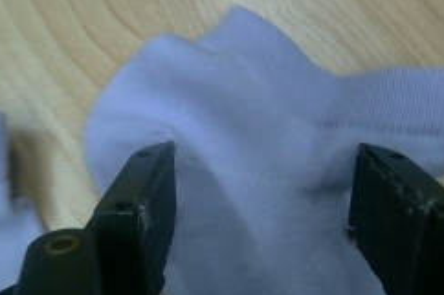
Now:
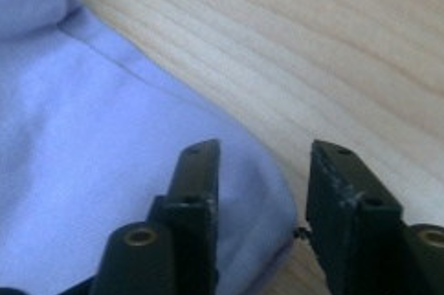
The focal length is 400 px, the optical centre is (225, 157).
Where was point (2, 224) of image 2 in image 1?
out of view
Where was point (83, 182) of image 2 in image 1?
out of view
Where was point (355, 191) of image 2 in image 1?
on the gripper
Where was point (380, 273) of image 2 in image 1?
on the gripper
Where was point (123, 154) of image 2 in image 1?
out of view
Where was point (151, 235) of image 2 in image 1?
on the gripper
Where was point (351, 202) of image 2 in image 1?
on the gripper
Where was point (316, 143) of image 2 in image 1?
on the gripper
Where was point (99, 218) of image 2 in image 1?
out of view
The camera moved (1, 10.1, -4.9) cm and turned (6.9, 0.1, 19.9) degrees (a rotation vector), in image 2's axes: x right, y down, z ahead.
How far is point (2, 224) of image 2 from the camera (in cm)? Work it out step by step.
Same point in image 1: out of view, so can't triangulate
Depth ≈ 10.4 cm
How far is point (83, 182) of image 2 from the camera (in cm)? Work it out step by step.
Same point in image 1: out of view, so can't triangulate
Depth ≈ 11.1 cm
